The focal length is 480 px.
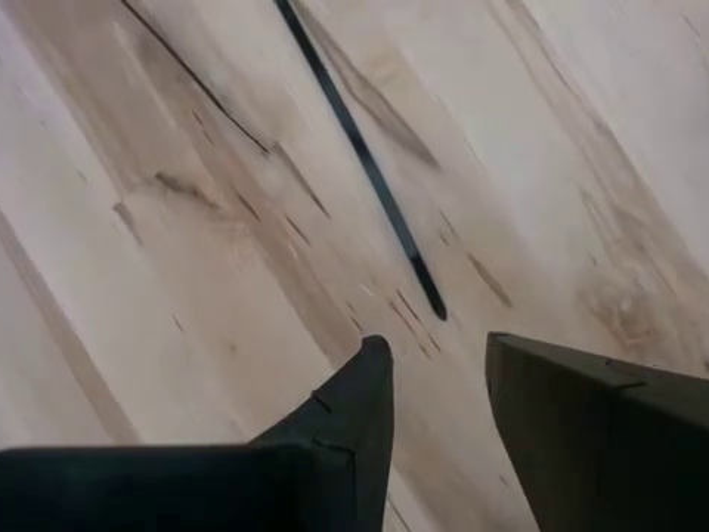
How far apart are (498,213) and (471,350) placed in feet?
0.170

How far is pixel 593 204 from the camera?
16.4 centimetres

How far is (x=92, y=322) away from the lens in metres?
0.209

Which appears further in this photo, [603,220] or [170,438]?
[170,438]

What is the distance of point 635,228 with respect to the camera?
161 millimetres

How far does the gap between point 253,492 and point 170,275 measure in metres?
0.179

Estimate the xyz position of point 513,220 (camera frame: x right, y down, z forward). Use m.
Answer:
(0.058, -0.016, 0.171)

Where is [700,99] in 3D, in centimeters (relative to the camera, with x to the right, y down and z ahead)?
(12.0, -5.8, 15.5)

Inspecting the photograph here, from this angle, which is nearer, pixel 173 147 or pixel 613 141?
pixel 613 141

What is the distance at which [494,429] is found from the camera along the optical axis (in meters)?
0.173

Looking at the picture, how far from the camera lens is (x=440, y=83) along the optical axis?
0.175 meters

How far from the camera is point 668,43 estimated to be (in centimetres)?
15.7

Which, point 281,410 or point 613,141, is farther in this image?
point 281,410

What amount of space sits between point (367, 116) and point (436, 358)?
0.312 feet

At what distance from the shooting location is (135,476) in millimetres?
36

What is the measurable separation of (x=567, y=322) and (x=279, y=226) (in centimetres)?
11.4

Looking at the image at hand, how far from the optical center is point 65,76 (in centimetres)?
20.8

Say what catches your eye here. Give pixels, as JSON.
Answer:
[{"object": "thin black zip tie", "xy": [364, 163]}]
